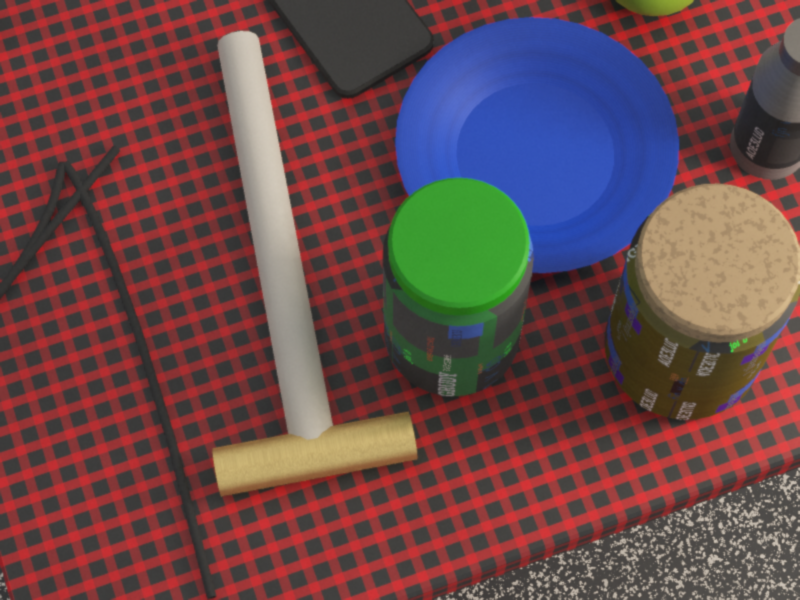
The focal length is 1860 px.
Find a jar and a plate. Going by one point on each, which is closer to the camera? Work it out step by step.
Jar: at (455, 285), depth: about 93.0 cm
Plate: at (545, 133), depth: about 111.0 cm
Comparison: 93.0 < 111.0
Closer to the camera: jar
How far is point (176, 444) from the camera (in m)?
1.040
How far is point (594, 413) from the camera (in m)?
1.051
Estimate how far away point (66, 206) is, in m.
1.091
